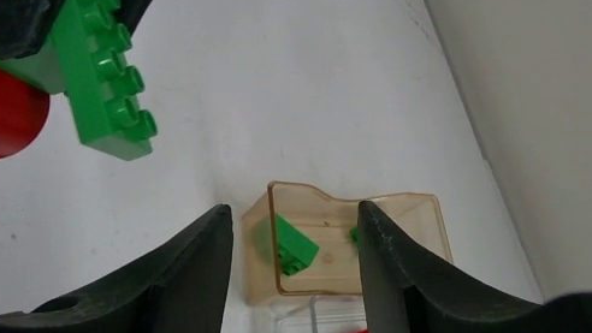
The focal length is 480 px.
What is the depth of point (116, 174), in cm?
35.3
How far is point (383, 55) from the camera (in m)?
0.56
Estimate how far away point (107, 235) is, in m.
0.33
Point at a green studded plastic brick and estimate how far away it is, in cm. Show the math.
Location: (90, 42)
Edges: (63, 73), (124, 55)
Span in the image = √((124 − 63)² + (73 − 55)²) = 64 px
Actual span ≈ 1.9 cm
Distance = focal length × actual span / span in the image = 480 × 1.9 / 64 = 14.2 cm
